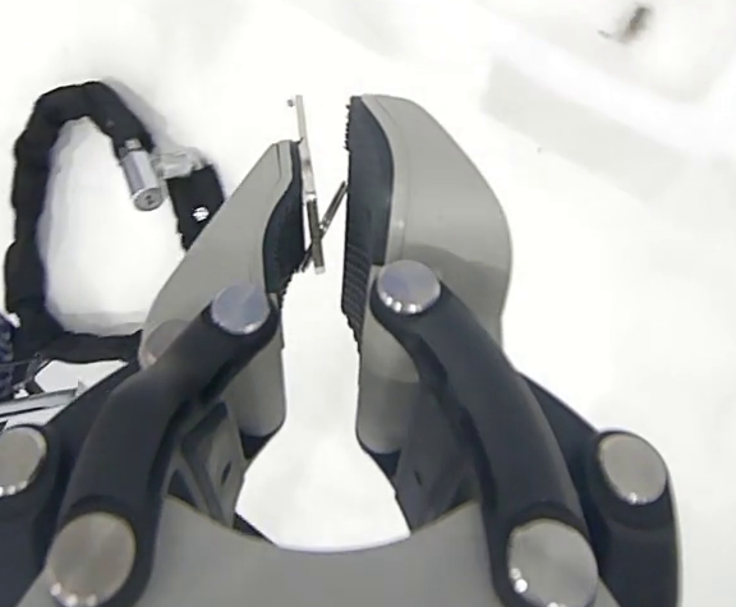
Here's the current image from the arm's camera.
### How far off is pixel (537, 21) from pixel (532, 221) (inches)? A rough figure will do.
4 inches

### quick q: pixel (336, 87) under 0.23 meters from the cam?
Nope

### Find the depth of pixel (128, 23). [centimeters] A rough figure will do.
35 centimeters

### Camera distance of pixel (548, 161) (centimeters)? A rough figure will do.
29 centimeters

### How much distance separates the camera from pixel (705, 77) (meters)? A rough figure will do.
0.21 meters

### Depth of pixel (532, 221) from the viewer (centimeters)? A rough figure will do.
30 centimeters

